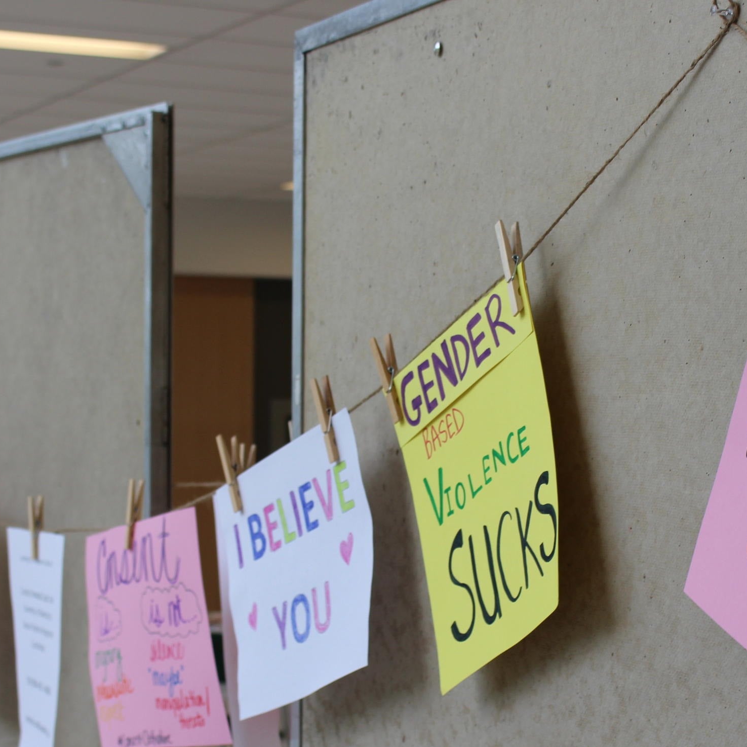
Tip to tip, the yellow poster at (x=483, y=482) measures about 0.27 m.
The distance between the lens and the yellow poster at (x=483, y=482) is 1.48 m.
